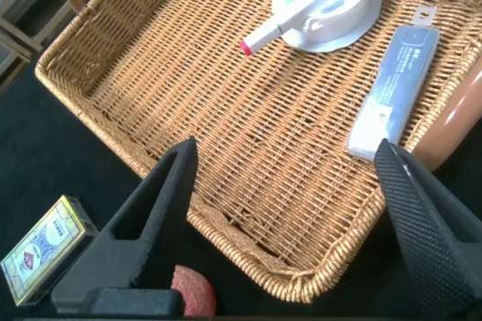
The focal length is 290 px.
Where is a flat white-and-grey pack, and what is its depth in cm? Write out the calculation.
Location: (395, 76)
Edge pixels: (377, 73), (418, 91)
Apparent size = √((418 − 377)² + (91 − 73)²) = 45 px
True size ≈ 3.5 cm
Depth = focal length × true size ÷ apparent size = 290 × 3.5 ÷ 45 = 22.6 cm
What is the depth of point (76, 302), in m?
0.062
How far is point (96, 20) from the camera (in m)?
0.326
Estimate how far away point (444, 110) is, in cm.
12.4
